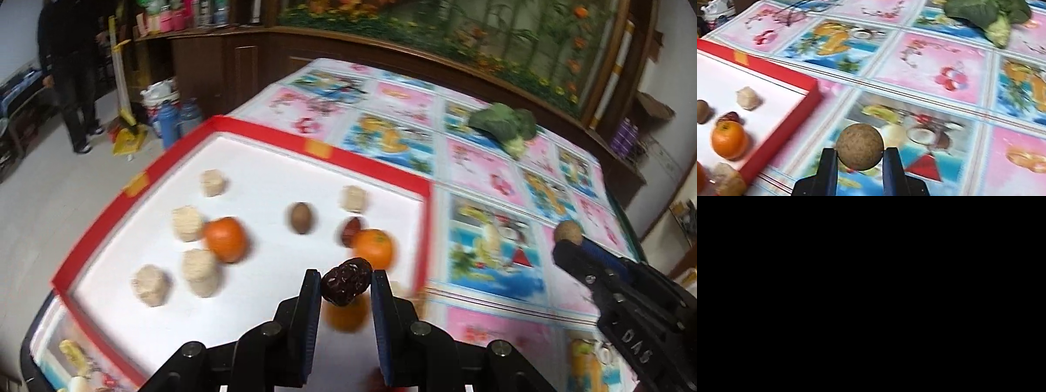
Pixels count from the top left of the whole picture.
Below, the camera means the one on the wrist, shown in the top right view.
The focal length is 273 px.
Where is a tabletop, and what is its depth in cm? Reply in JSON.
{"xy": [1037, 177], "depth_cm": 19.0}
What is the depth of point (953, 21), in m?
0.418
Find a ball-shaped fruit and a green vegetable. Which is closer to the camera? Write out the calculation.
Ball-shaped fruit: at (860, 147), depth ~ 11.4 cm
Green vegetable: at (989, 10), depth ~ 34.7 cm
Comparison: 11.4 < 34.7
Closer: ball-shaped fruit
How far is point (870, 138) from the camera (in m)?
0.117
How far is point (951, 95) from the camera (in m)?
0.280
